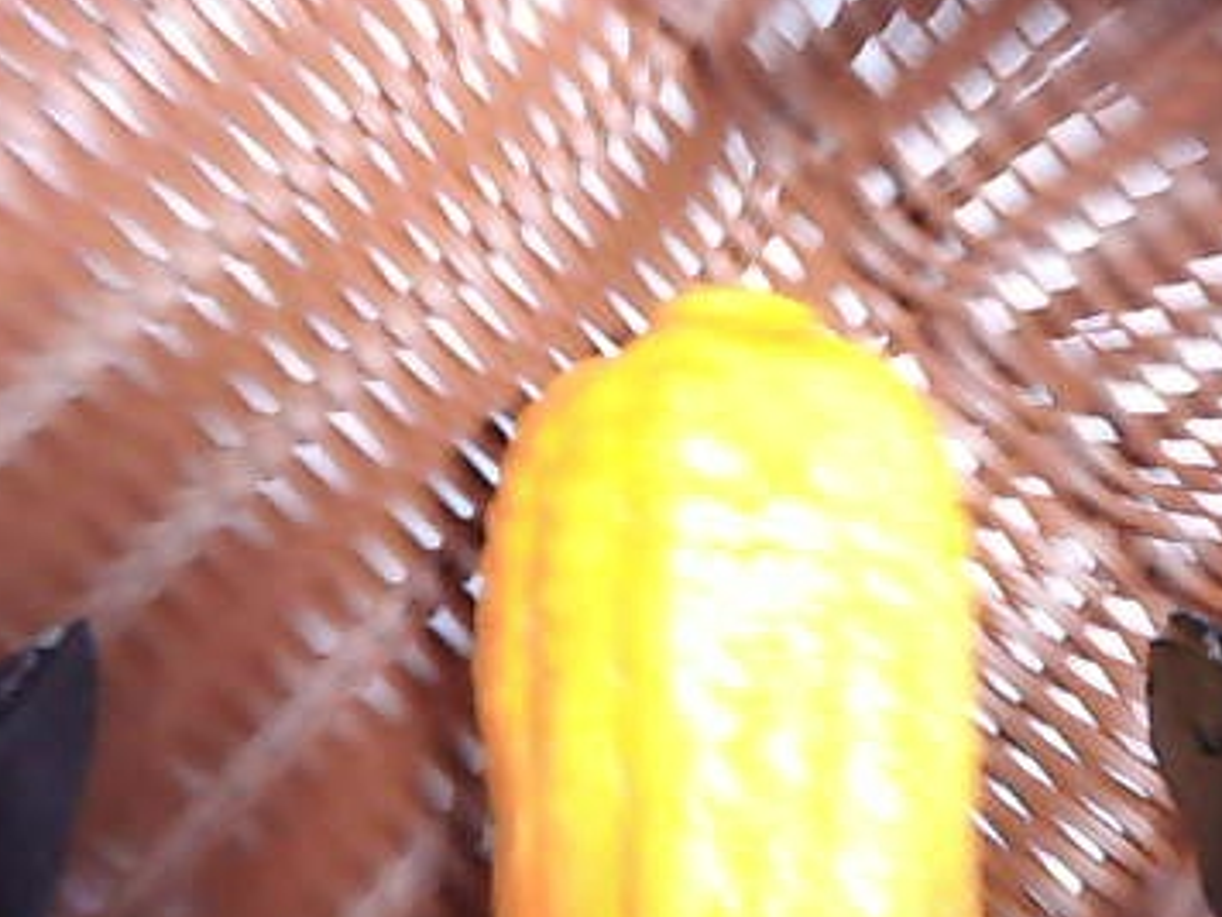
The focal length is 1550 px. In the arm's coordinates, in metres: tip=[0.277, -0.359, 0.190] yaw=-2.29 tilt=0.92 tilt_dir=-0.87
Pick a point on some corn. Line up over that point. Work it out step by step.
Corn: at (732, 736)
Going straight down, the gripper lands at: (629, 674)
Offset right in the image ≈ 0.007 m
Offset up in the image ≈ -0.008 m
Image right, in the arm's axes = (cos(yaw), sin(yaw)) = (cos(-2.29), sin(-2.29)) = (-0.659, -0.752)
Image up, in the arm's axes = (-sin(yaw), cos(yaw)) = (0.752, -0.659)
Move = offset right × image right + offset up × image up = 0.007 × (-0.659, -0.752) + (-0.008) × (0.752, -0.659) = (-0.011, 0.000) m
Goal = tip + move = (0.277, -0.359) + (-0.011, 0.000) = (0.266, -0.359) m
Distance to move = √((-0.011)² + 0.000²) = 0.011 m
Lined up already (within 0.02 m)? 0.011 < 0.02, so yes
